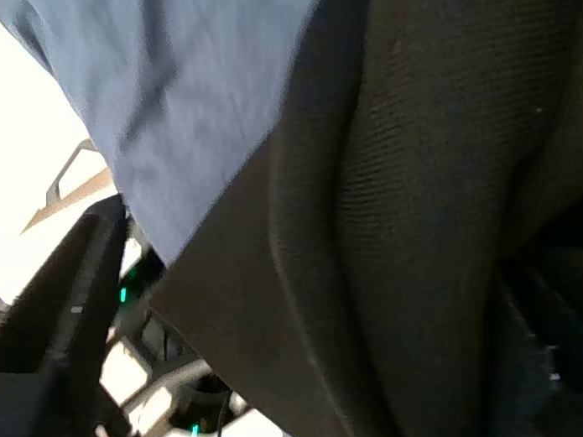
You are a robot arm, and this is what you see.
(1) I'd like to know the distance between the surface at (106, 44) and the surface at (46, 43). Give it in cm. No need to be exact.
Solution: It's about 4 cm.
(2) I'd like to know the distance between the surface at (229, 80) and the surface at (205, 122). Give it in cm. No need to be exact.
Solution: It's about 2 cm.
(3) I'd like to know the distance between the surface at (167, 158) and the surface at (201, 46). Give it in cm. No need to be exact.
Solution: It's about 6 cm.
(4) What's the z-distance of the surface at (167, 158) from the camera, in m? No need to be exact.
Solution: About 0.26 m from the camera.
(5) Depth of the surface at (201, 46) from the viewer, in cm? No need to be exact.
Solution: Close to 24 cm.
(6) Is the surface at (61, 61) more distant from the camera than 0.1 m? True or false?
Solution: true
